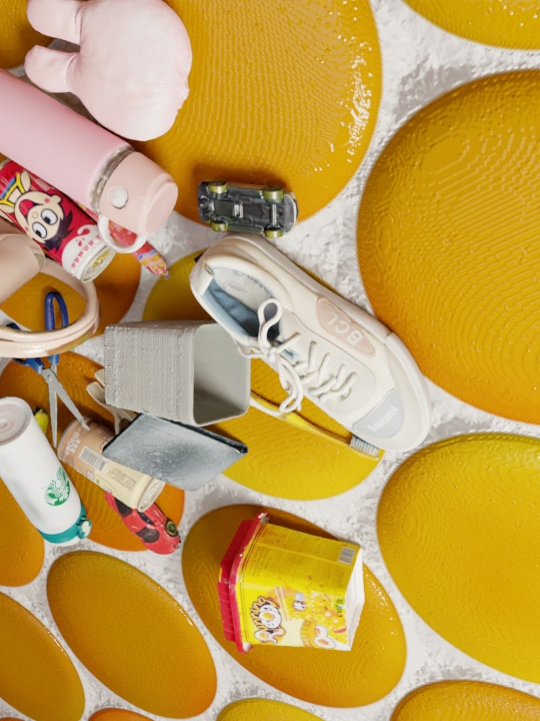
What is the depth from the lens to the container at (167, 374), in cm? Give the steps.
Opposite edges: (104, 374), (250, 374)
Real size across the view ~ 13.6 cm
Size in pixels = 250 - 104 = 146 px
Focal length ~ 920 px
Distance from the camera = focal length * real size / size in pixels = 920 * 13.6 / 146 = 85.7 cm
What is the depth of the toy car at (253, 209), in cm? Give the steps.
Opposite edges: (197, 202), (298, 213)
Real size across the view ~ 8.5 cm
Size in pixels = sqrt((298 - 197)**2 + (213 - 202)**2) = 102 px
Distance from the camera = focal length * real size / size in pixels = 920 * 8.5 / 102 = 76.7 cm
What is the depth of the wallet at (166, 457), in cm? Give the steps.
Opposite edges: (103, 455), (247, 449)
Real size across the view ~ 14.7 cm
Size in pixels = sqrt((247 - 103)**2 + (455 - 449)**2) = 144 px
Distance from the camera = focal length * real size / size in pixels = 920 * 14.7 / 144 = 93.9 cm
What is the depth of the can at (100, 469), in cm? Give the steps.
Opposite edges: (64, 431), (158, 497)
Real size across the view ~ 12.6 cm
Size in pixels = sqrt((158 - 64)**2 + (497 - 431)**2) = 115 px
Distance from the camera = focal length * real size / size in pixels = 920 * 12.6 / 115 = 100.8 cm
